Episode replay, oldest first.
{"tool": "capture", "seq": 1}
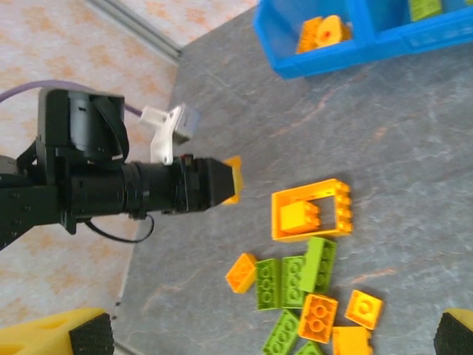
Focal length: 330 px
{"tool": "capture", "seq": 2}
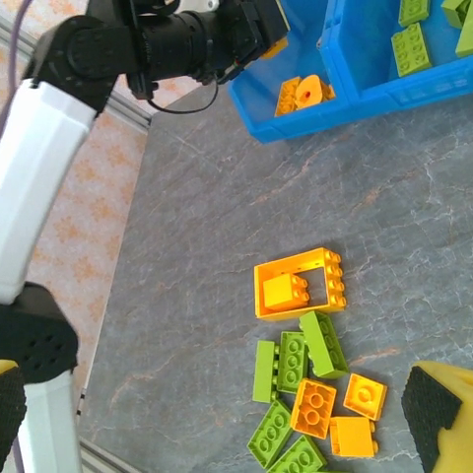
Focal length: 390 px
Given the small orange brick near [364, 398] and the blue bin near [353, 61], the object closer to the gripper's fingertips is the small orange brick.
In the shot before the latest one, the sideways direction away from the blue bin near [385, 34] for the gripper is left.
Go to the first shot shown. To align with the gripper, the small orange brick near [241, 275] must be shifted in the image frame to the right.
